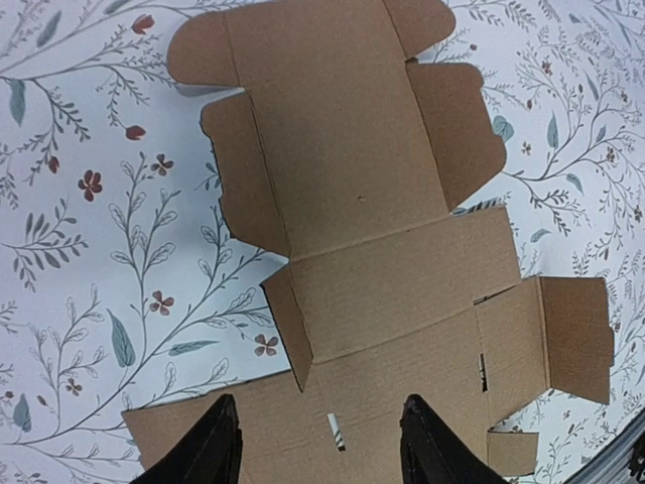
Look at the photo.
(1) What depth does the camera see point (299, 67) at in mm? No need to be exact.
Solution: 185 millimeters
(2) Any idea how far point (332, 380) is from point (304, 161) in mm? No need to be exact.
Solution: 126 millimeters
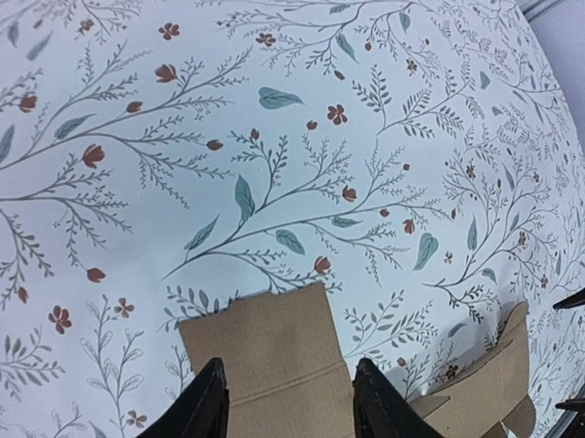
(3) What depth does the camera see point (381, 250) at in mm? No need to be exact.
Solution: 216 millimeters
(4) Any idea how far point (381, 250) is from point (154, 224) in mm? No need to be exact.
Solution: 154 millimeters
